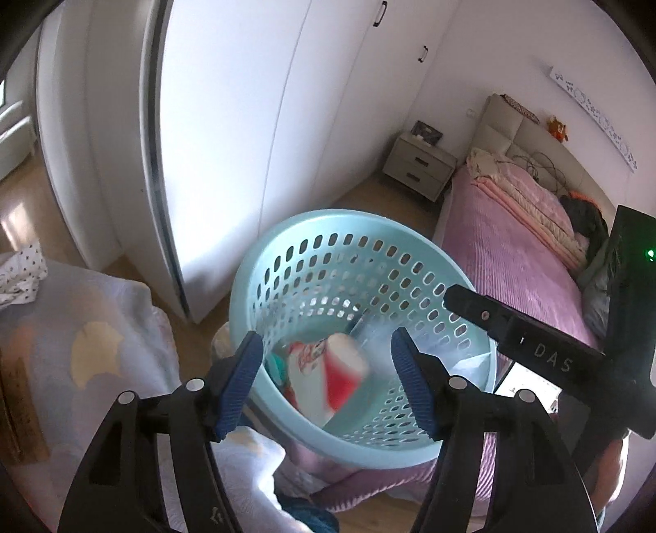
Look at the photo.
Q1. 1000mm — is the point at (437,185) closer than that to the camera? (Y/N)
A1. N

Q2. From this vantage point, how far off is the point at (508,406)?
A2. 60mm

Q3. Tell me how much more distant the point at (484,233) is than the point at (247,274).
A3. 607mm

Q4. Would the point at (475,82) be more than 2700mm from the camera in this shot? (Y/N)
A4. N

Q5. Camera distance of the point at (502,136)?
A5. 1329mm

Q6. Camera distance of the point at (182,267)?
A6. 571mm

